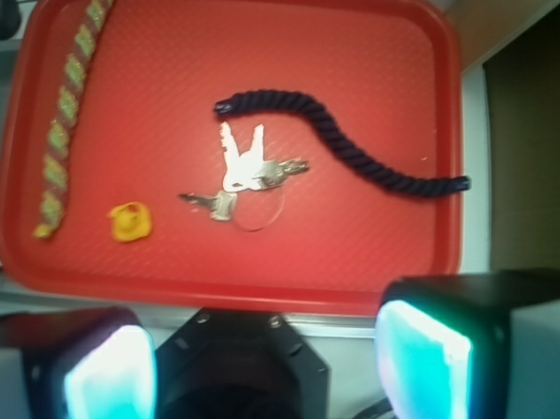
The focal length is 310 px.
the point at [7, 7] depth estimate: 26 centimeters
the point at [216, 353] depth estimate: 22 centimeters
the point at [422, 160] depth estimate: 29 centimeters
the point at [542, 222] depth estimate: 25 centimeters
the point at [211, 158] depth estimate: 27 centimeters
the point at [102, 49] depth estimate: 27 centimeters
